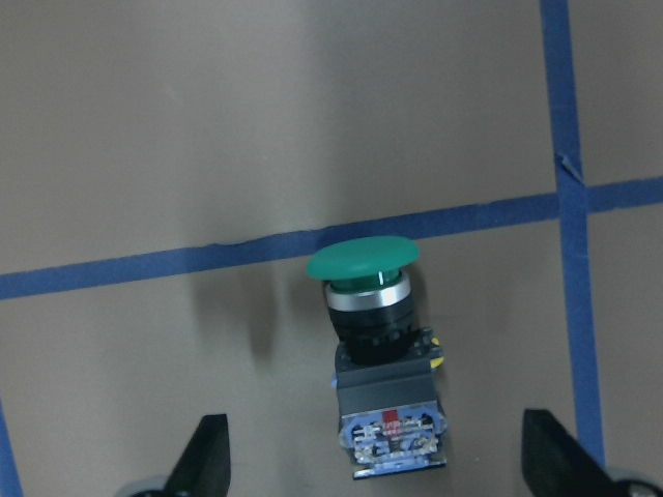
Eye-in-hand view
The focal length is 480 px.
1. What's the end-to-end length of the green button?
37 millimeters
